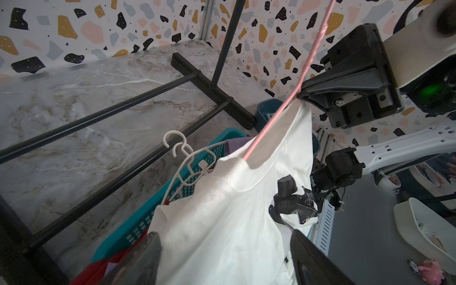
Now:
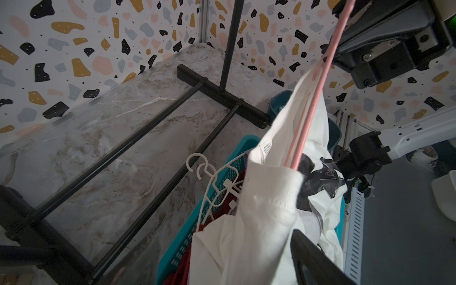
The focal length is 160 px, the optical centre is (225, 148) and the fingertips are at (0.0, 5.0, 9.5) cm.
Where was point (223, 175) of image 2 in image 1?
[200, 159]
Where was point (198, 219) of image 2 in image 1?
[164, 195]
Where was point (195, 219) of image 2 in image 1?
[161, 196]
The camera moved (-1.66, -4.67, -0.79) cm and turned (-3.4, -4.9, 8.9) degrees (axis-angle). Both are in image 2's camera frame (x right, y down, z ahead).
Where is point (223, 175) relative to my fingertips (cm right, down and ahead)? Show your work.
Same point in image 1: (200, 159)
Lens distortion: small
With the camera's turn undone = (200, 159) rotated by (3.4, 4.9, -8.9) degrees = (215, 152)
Disparity in y = 152 − 175 = -23 px
Pixels from centre = 152 − 148 = 4 px
Depth = (focal length × move down − pixels from centre × move ahead) ÷ disparity = (160 × (-4.67) − 4 × (-0.79)) ÷ (-23) = (-747.2 − (-3.16)) ÷ (-23) = -744.04 ÷ (-23) = 32.3 cm
Right of the camera ≈ -0.4 cm
Down from the camera ≈ 5.2 cm
From the fingertips = (right, down, depth) − fingertips = (-0.4, 5.2, 32.3) − (0.0, 5.0, 9.5) = (-0.4, 0.2, 22.8) cm
Would the fingertips close on that exact spot? no
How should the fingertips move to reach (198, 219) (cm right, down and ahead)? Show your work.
Same point in image 1: (164, 195)
Lens distortion: small
With the camera's turn undone = (164, 195) rotated by (3.4, 4.9, -8.9) degrees = (187, 191)
Disparity in y = 191 − 219 = -28 px
Pixels from centre = 191 − 148 = 43 px
Depth = (focal length × move down − pixels from centre × move ahead) ÷ disparity = (160 × (-4.67) − 43 × (-0.79)) ÷ (-28) = (-747.2 − (-33.97)) ÷ (-28) = -713.23 ÷ (-28) = 25.5 cm
Right of the camera ≈ -4.3 cm
Down from the camera ≈ 10.5 cm
From the fingertips = (right, down, depth) − fingertips = (-4.3, 10.5, 25.5) − (0.0, 5.0, 9.5) = (-4.3, 5.5, 16.0) cm
Would the fingertips close on that exact spot? no
